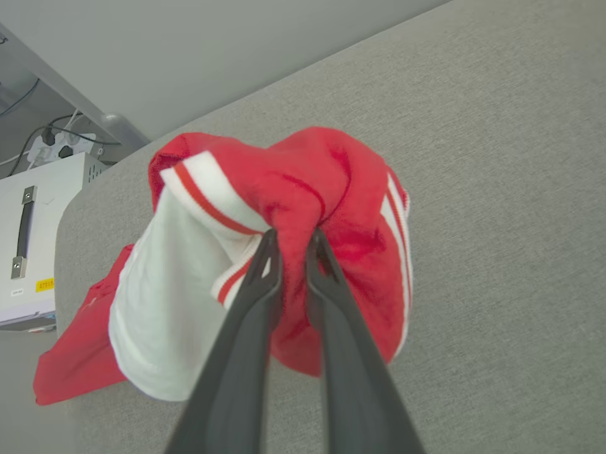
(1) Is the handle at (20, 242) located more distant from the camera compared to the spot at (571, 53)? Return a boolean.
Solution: True
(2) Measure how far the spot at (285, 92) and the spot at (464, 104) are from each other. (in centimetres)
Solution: 18.5 cm
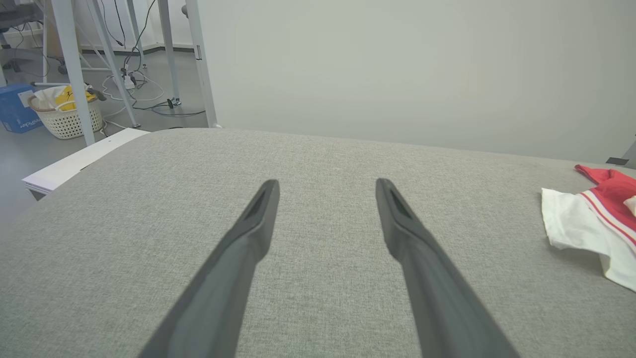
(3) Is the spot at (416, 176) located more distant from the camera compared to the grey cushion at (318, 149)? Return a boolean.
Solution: False
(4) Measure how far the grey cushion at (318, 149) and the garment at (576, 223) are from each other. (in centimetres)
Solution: 34.2 cm
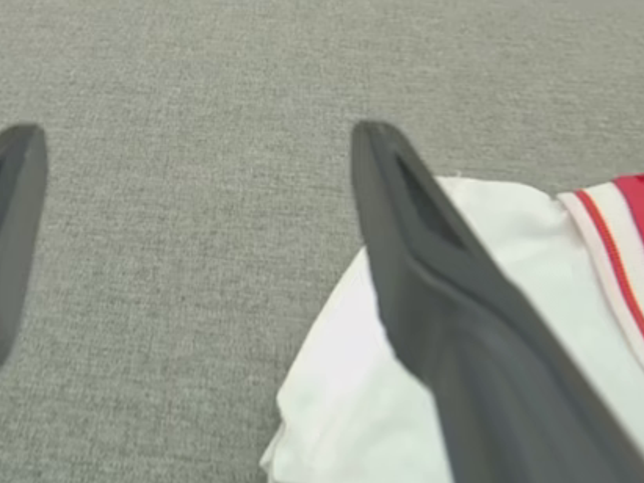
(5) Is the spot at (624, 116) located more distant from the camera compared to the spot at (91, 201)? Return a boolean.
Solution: True
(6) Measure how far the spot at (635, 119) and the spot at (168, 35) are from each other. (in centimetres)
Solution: 18.9 cm
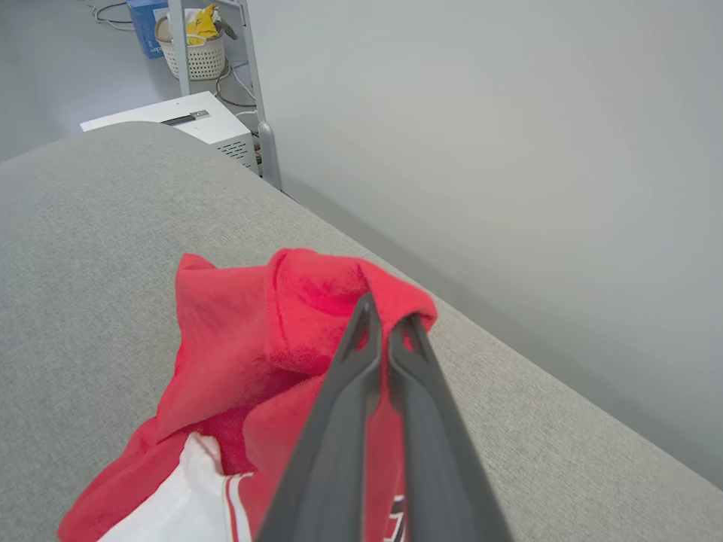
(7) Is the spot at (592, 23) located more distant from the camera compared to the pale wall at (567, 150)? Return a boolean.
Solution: False
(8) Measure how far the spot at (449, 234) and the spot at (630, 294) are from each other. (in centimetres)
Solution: 24.6 cm
